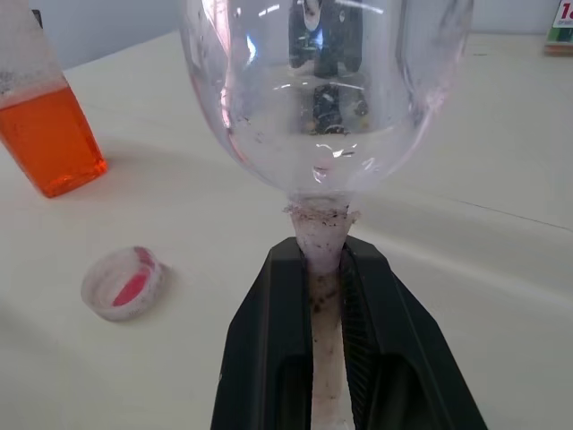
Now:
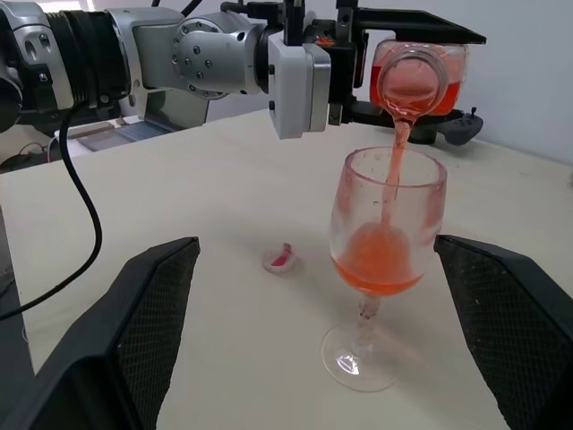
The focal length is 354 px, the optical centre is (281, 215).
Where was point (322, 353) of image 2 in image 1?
out of view
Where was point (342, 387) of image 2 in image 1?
out of view
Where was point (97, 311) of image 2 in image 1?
on the gripper
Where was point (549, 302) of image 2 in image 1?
on the gripper
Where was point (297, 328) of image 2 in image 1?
out of view
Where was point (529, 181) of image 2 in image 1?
[493, 60]
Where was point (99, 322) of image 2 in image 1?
on the gripper
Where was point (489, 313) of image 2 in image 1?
on the gripper
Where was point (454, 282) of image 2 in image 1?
on the gripper
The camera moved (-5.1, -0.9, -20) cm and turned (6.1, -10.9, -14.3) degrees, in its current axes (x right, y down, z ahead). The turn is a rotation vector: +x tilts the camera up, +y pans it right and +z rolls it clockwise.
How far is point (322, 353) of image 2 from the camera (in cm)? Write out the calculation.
In image 1: out of view, so can't triangulate
Depth by eye ≈ 29.2 cm
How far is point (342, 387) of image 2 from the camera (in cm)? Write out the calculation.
In image 1: out of view, so can't triangulate
Depth by eye ≈ 26.7 cm
